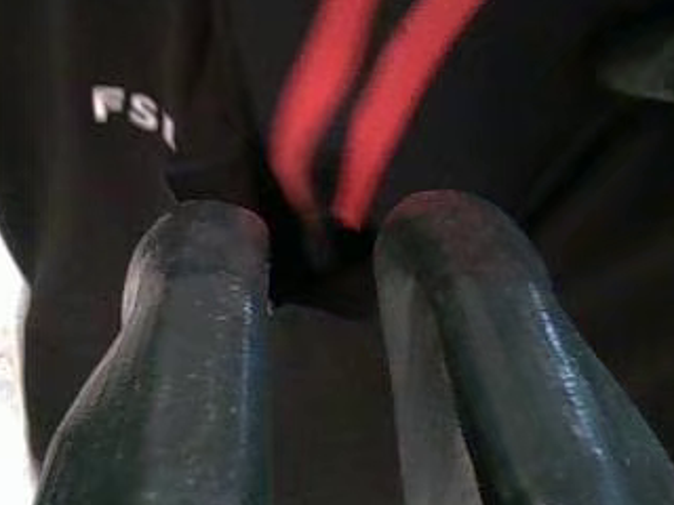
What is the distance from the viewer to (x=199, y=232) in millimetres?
86

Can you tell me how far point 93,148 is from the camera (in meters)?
0.326

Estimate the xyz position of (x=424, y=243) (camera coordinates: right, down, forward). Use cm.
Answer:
(0.9, -0.1, 8.8)

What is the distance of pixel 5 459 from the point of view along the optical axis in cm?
77.4

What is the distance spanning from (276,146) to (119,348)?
0.591 feet

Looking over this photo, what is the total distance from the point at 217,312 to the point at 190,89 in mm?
204

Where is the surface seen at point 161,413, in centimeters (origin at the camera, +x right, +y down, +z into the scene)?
(-1.2, 1.1, 6.0)

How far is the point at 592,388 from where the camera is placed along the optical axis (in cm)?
6.6

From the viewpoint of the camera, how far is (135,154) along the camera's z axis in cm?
31.4

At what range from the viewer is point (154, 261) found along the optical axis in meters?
0.082

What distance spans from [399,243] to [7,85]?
0.926 feet

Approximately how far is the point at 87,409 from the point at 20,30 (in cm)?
27.7

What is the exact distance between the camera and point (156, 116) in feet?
0.950

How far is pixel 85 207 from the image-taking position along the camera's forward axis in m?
0.353

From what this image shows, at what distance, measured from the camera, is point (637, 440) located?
64 millimetres

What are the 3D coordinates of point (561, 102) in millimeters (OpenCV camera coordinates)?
(60, -41, 231)
